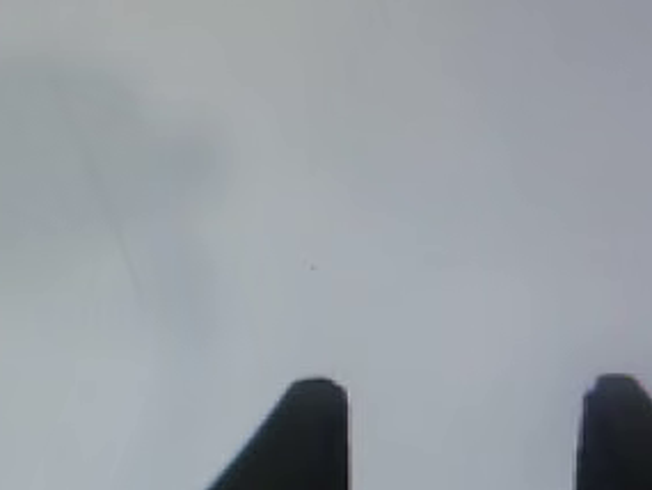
So is the point at [51, 108] further from the camera than 900 mm, would you say?
[A] Yes
[B] No
Answer:
[B] No
Distance from the point at [106, 35] to the point at [175, 323]?
[A] 51 mm
[B] 36 mm
[C] 102 mm
[D] 72 mm
Answer:
[C] 102 mm
What is the depth value of the point at [26, 278]?
[A] 186 mm
[B] 272 mm
[C] 582 mm
[D] 398 mm
Answer:
[D] 398 mm
What distance separates the point at [483, 24] from the camera?
[A] 811 mm
[B] 386 mm
[C] 183 mm
[D] 87 mm
Answer:
[B] 386 mm
quick q: the point at [106, 35] under 600 mm from the cam?
[A] Yes
[B] No
Answer:
[A] Yes
